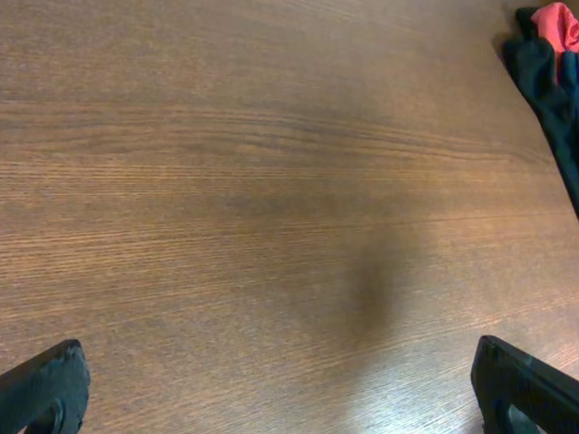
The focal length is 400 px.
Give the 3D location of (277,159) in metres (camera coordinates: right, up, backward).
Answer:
(-0.010, 0.047, -0.329)

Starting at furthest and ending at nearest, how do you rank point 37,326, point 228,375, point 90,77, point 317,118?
point 317,118 → point 90,77 → point 228,375 → point 37,326

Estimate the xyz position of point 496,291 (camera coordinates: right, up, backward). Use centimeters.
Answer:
(21.1, -7.6, -40.9)

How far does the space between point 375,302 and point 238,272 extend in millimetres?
122

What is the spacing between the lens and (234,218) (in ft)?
0.952

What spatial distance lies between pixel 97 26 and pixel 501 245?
0.439 meters

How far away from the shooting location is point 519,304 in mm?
420

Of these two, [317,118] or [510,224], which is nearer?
[317,118]

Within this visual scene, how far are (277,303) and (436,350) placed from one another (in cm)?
15.5

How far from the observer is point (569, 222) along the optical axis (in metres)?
0.535

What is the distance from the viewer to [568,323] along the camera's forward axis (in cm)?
45.2

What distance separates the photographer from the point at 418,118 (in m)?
0.447

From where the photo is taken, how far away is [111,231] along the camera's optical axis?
0.802ft

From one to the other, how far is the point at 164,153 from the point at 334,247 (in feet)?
0.489

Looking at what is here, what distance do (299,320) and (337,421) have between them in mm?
73

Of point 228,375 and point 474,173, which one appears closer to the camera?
point 228,375

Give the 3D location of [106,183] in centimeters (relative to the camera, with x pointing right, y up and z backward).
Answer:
(-11.8, 2.2, -25.3)

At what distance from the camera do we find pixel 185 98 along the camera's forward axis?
0.305m

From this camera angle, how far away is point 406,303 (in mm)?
343

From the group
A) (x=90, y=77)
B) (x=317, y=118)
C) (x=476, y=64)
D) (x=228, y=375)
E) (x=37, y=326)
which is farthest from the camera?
(x=476, y=64)

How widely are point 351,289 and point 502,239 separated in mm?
228

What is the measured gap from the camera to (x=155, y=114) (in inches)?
11.31
